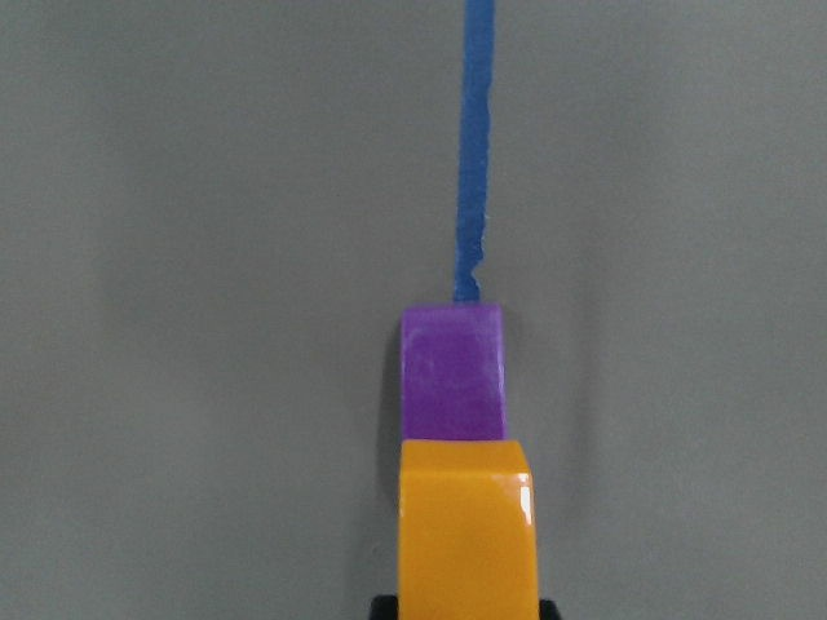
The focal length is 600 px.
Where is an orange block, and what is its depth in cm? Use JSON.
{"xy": [467, 496], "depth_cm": 13.8}
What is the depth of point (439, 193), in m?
0.201
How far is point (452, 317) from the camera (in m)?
0.184
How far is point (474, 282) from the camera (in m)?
0.203
